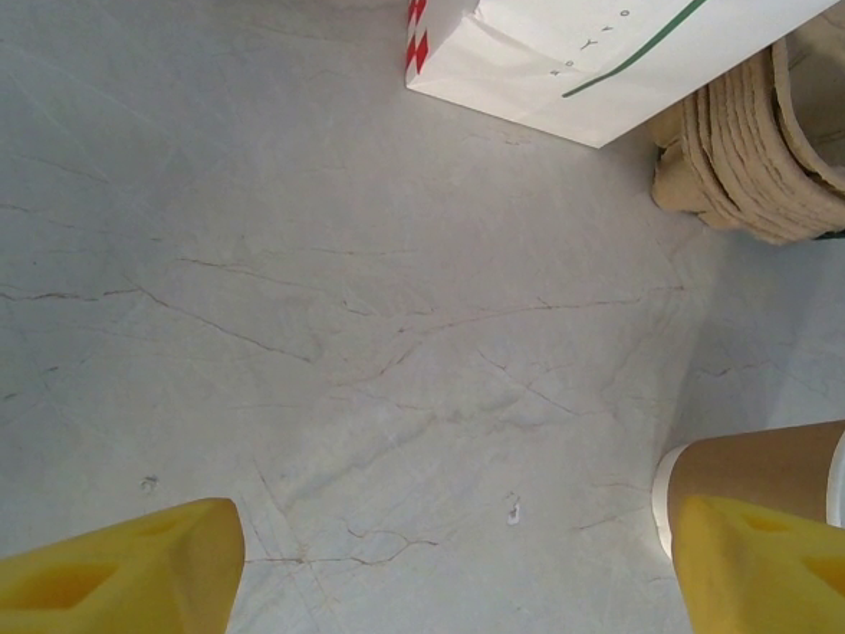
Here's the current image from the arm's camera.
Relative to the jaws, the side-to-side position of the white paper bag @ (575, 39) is 4.5 cm right.
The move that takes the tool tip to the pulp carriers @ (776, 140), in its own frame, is 13.4 cm right, 3.5 cm up and 17.1 cm forward.
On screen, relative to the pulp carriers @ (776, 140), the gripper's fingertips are lower.
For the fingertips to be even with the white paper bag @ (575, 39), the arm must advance 16.3 cm.
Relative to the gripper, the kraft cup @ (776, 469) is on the right.
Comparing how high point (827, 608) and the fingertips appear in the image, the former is lower.
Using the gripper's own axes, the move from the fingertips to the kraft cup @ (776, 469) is 12.5 cm right, 7.7 cm down and 10.0 cm forward.
